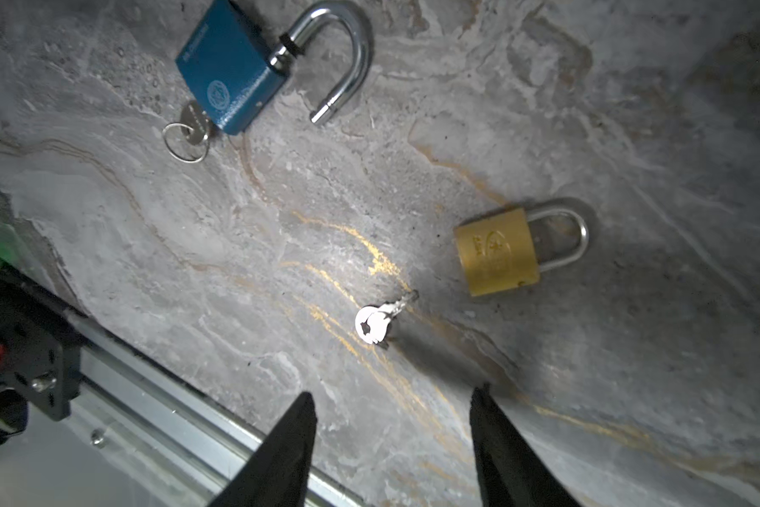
(1) With x increasing to the right across the image, is the x-coordinate of the brass padlock at <496, 247> greater than that of the blue padlock at <236, 72>?
Solution: yes
(2) A vertical partition drawn in the image halfway between the blue padlock at <236, 72> and the brass padlock at <496, 247> splits the picture in two. Which part holds the brass padlock at <496, 247>: left or right?
Solution: right
